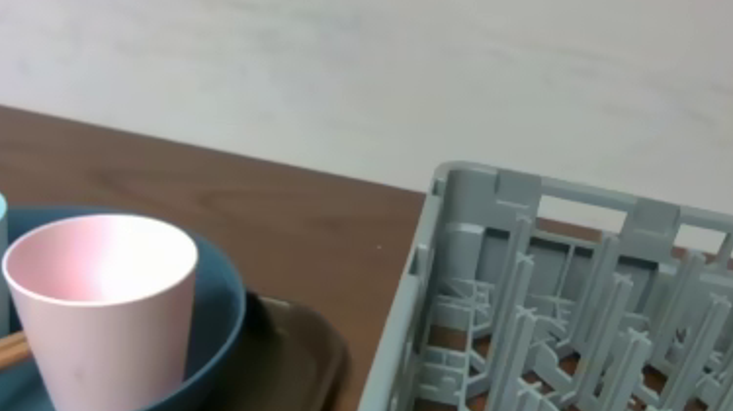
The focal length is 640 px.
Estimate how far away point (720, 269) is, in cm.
42.8
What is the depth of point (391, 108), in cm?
59.2
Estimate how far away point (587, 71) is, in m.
0.554
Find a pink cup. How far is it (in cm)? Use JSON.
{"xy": [100, 269], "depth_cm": 30.6}
